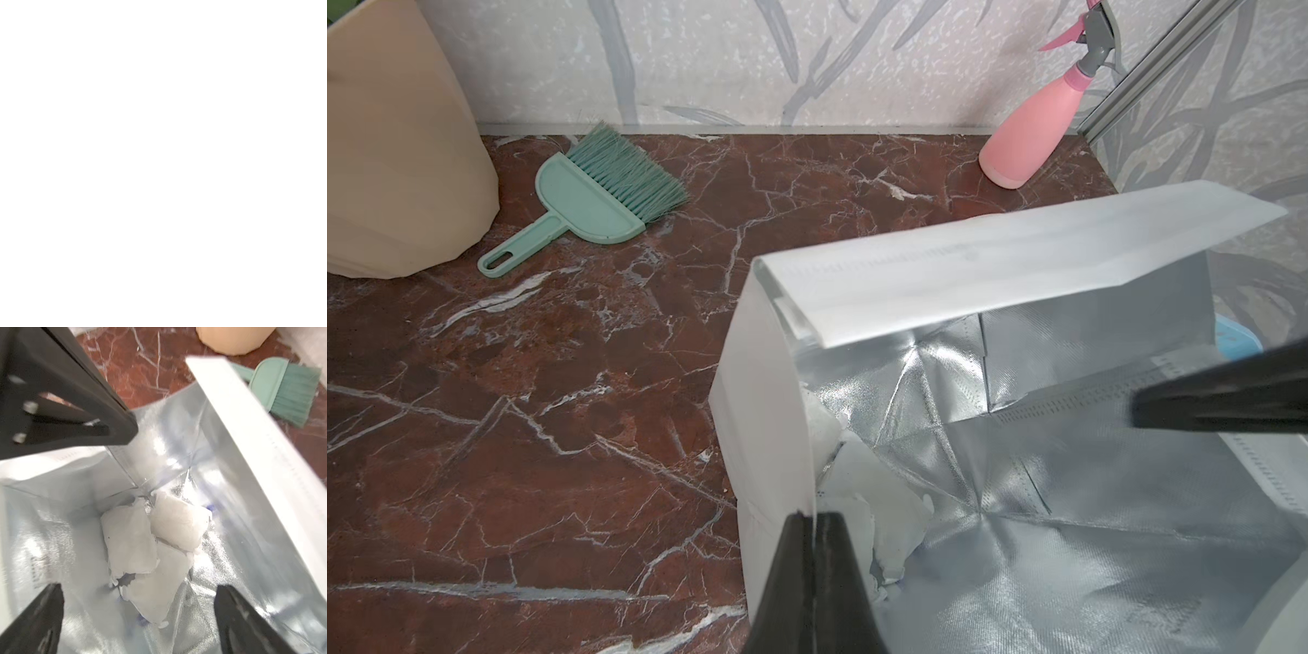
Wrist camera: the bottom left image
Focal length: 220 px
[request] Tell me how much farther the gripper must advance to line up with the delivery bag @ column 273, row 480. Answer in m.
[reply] 0.031 metres
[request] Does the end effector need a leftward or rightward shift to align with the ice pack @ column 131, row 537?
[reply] left
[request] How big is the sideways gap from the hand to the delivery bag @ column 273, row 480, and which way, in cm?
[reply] right: 6.4 centimetres
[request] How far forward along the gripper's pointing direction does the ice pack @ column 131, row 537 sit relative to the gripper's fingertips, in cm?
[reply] 19.5 centimetres
